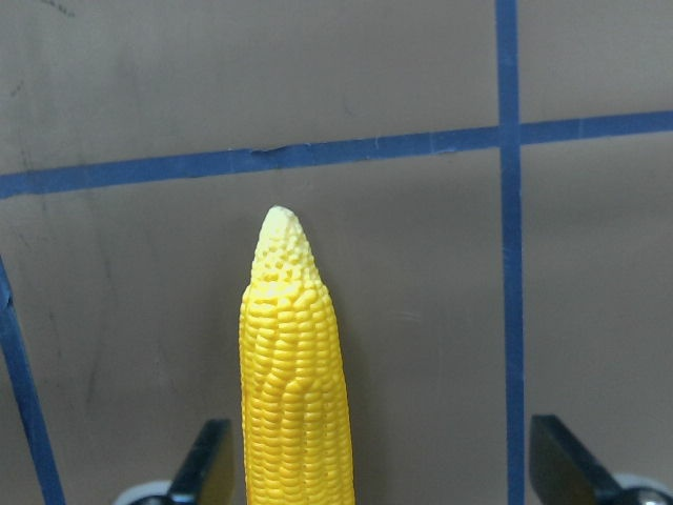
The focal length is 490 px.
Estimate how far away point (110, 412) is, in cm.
23.4
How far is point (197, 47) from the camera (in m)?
0.203
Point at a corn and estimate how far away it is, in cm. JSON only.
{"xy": [298, 452], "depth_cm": 19.6}
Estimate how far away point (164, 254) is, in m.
0.220
